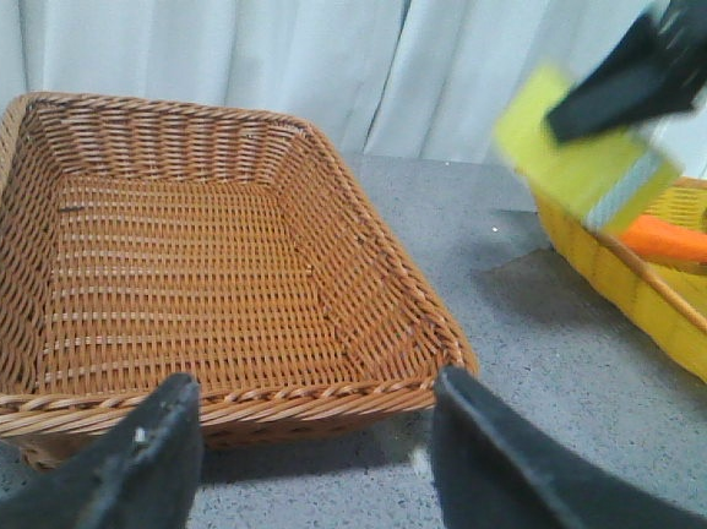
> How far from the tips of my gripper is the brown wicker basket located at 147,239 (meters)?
0.335
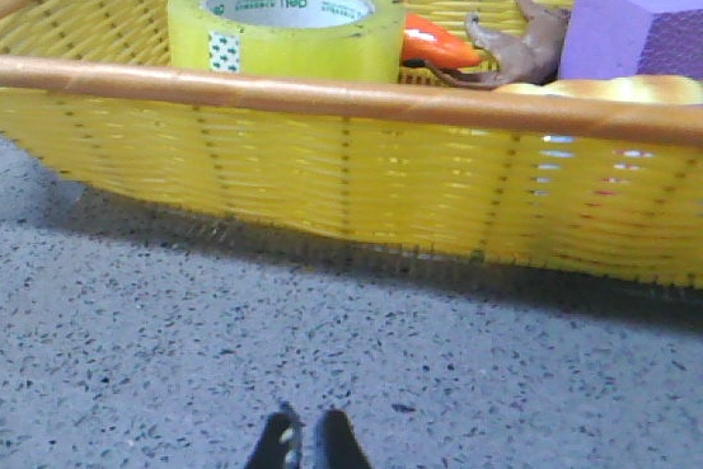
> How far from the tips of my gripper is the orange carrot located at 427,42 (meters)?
0.284
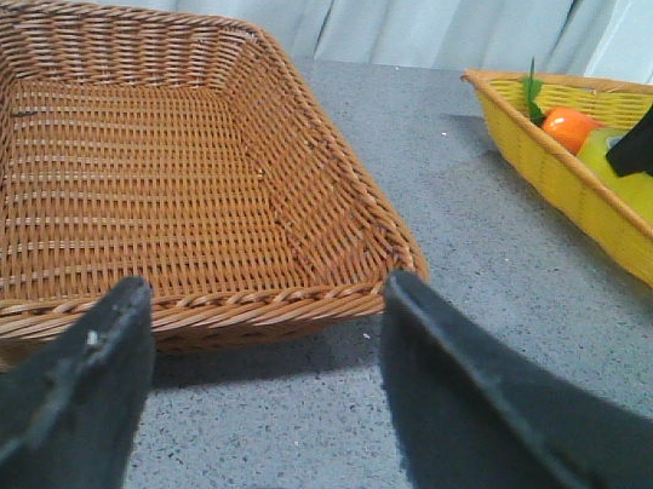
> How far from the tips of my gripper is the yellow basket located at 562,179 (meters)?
0.419
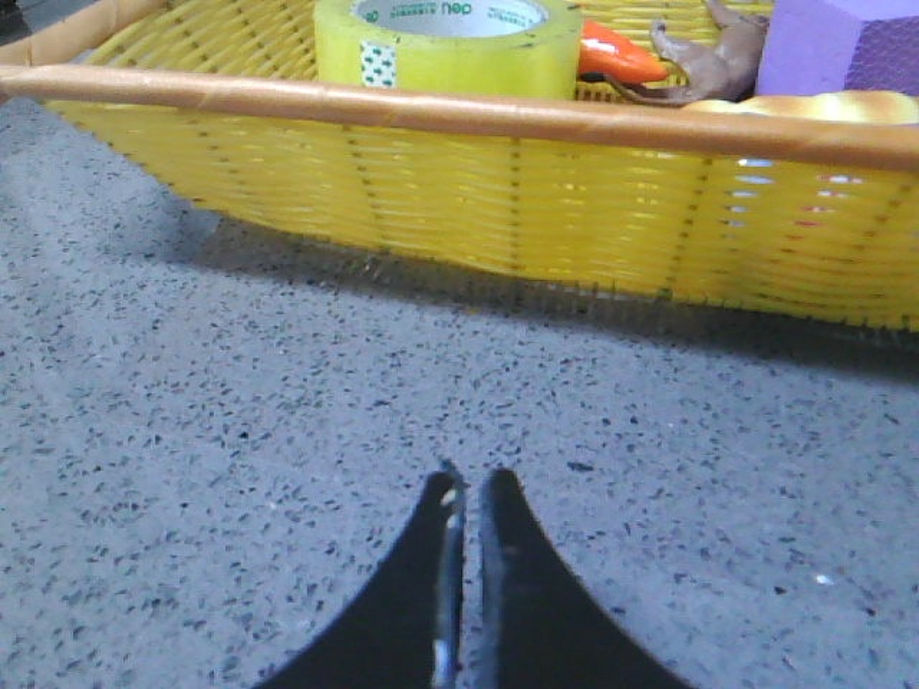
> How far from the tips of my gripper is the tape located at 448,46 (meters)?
0.189
